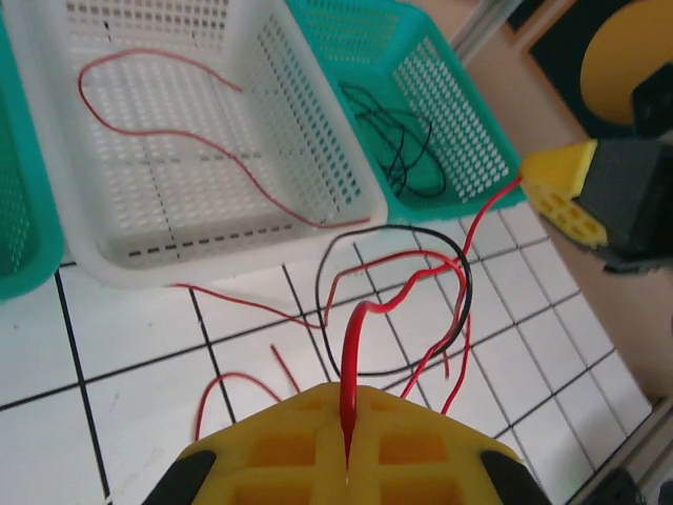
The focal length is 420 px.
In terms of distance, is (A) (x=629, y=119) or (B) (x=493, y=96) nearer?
(A) (x=629, y=119)

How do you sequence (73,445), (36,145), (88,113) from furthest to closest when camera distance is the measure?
(88,113)
(73,445)
(36,145)

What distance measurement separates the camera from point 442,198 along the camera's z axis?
60.5 centimetres

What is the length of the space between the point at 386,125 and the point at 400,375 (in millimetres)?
369

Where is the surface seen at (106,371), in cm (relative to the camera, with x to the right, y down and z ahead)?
(-18.0, 9.2, 32.6)

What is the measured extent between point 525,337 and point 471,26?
0.601 m

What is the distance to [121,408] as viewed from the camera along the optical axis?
12.58 inches

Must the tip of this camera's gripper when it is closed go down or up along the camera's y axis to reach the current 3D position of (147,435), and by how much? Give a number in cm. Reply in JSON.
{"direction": "down", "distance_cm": 10.6}

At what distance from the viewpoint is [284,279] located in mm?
437

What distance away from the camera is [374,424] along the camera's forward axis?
0.072 m

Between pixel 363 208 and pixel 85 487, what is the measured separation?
0.313 m

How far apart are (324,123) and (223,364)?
260mm

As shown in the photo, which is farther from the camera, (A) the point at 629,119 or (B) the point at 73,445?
(A) the point at 629,119

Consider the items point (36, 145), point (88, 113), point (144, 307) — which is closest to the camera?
point (36, 145)

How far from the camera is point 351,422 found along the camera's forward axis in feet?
0.240

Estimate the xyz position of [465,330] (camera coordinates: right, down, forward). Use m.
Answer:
(0.164, 0.095, 0.521)

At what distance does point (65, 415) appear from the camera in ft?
0.992

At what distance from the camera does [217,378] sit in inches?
14.24

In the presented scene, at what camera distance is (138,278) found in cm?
26.6

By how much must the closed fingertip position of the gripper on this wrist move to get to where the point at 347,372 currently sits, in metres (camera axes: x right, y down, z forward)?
(0.001, -0.011, -0.011)

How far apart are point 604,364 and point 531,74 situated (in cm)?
51.6

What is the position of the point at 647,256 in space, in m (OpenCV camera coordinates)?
(0.171, 0.001, 0.225)

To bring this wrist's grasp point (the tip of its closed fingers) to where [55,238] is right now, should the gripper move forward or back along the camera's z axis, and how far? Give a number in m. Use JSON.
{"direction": "forward", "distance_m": 0.160}

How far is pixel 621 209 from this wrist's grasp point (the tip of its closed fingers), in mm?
209

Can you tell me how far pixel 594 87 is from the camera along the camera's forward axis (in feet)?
2.226

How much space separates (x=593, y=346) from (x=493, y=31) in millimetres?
597

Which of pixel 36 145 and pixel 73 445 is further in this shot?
pixel 73 445
